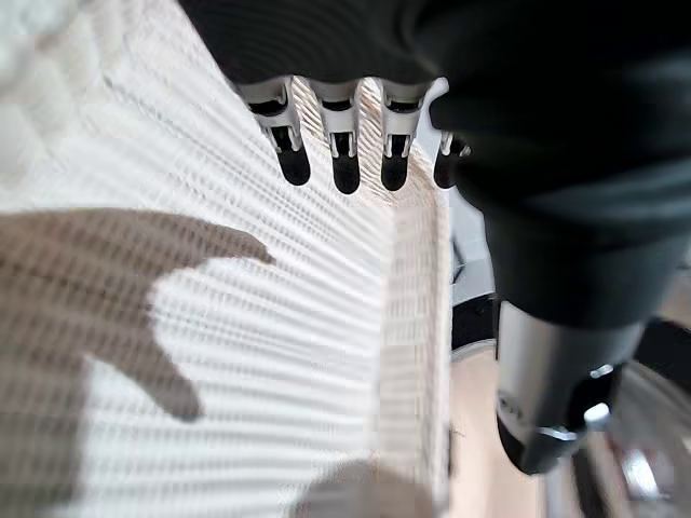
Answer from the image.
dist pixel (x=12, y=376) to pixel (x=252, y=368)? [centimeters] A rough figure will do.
11 centimeters
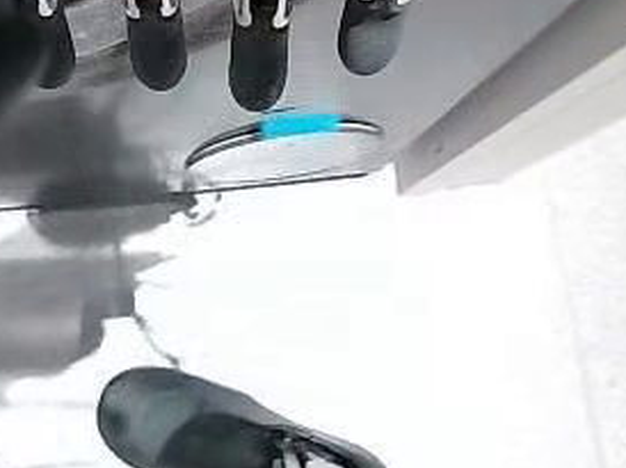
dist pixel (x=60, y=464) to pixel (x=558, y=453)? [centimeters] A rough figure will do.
35 centimeters
